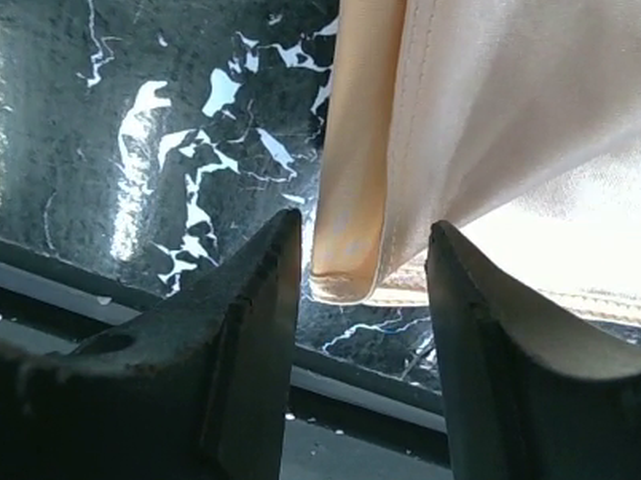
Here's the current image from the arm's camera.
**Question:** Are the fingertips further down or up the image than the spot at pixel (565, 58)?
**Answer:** down

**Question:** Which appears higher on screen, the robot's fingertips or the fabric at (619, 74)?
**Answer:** the fabric at (619, 74)

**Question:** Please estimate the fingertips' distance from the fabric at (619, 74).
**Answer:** 68 millimeters

